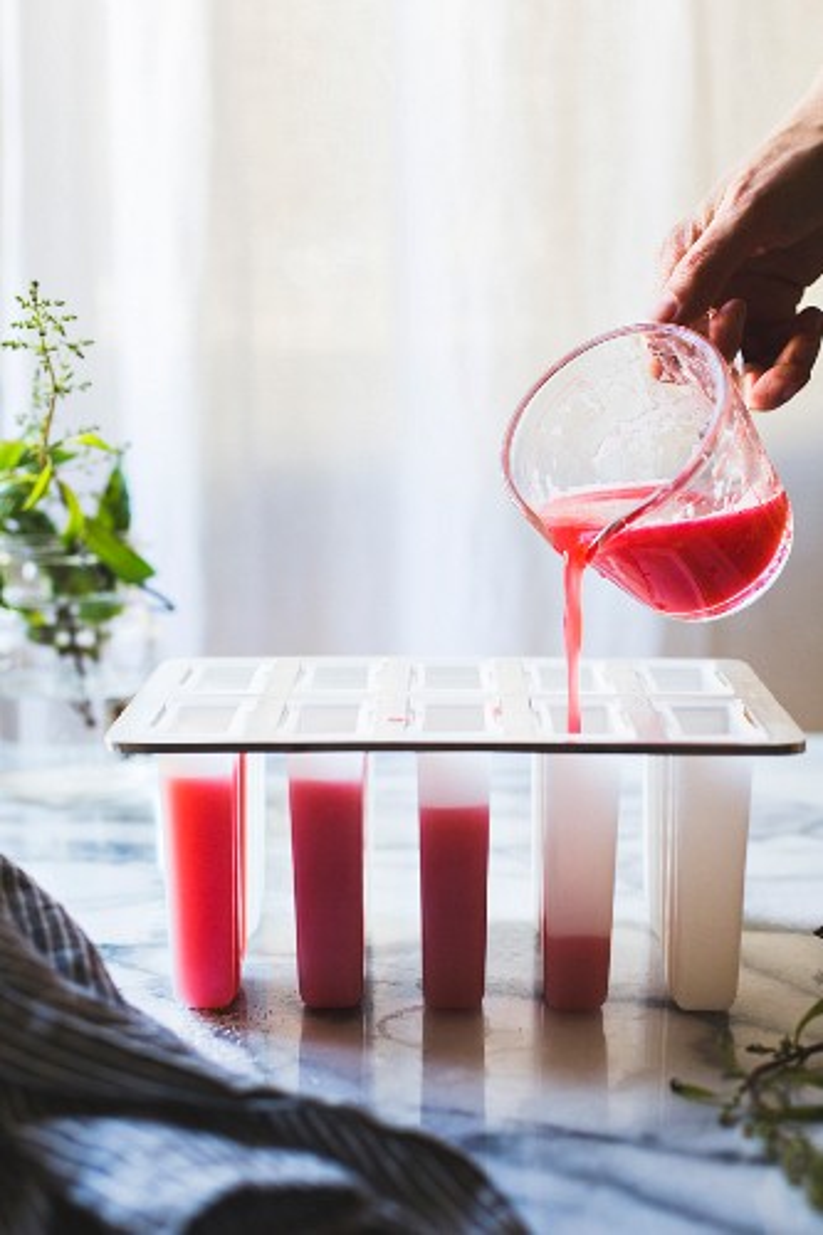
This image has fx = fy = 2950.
Q1. distance from camera to the popsicle mold tray? Tell me briefly.
A1. Maybe 92.8 centimeters.

Q2. How wide does the glass measuring cup near <651, 477> measure? Tell me briefly.
A2. Maybe 7.6 centimeters.

